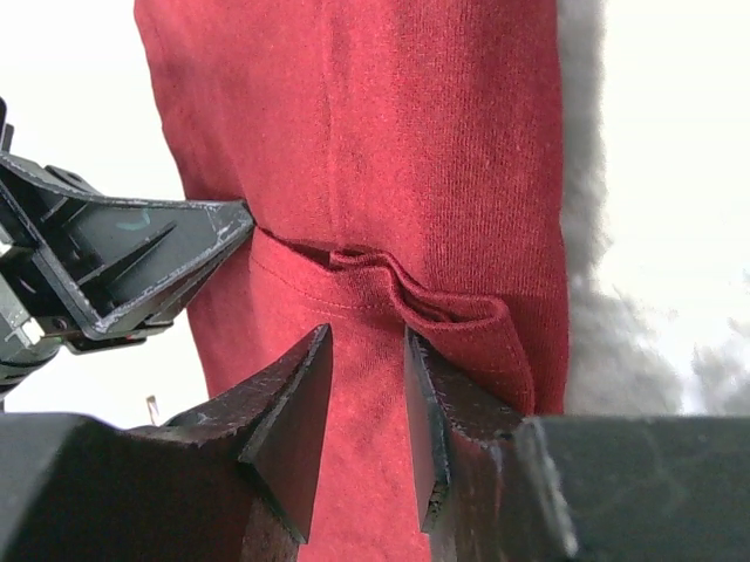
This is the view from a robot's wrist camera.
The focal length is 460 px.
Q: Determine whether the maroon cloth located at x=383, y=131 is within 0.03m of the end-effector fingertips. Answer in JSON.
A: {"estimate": false}
